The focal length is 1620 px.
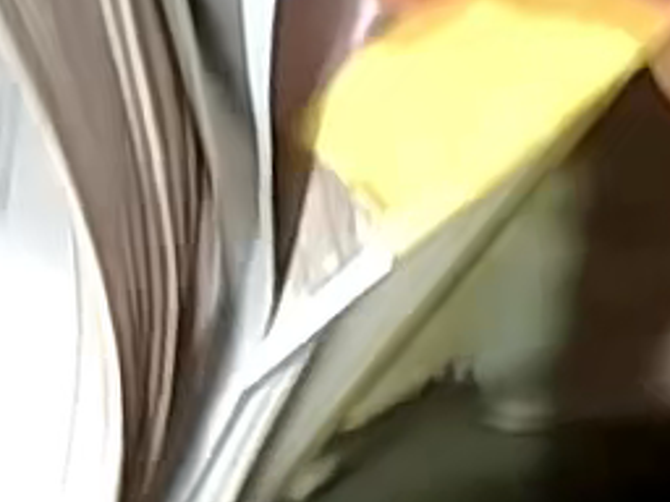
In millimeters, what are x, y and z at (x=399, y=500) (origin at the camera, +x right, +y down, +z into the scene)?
(14, 58, 386)

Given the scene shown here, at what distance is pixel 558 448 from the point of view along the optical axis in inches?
14.16

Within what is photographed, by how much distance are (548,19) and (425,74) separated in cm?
1.4

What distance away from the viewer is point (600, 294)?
0.36 m

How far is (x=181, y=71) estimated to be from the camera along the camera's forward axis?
0.17 m

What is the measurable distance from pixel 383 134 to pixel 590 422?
0.20m

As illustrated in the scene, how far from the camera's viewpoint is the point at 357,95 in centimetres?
17.1

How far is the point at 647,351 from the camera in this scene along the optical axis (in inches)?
13.97

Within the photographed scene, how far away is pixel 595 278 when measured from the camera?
358 millimetres

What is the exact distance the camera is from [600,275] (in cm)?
35.8

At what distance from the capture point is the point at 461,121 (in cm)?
16.9

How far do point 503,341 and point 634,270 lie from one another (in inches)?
1.32

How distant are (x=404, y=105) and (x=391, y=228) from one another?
0.044 ft

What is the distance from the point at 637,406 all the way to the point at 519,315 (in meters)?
0.03

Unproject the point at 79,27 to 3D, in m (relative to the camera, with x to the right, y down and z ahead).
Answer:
(-0.020, -0.018, 0.126)

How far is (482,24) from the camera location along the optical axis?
16.6 centimetres

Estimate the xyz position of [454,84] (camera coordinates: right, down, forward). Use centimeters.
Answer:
(1.2, -1.7, 16.8)
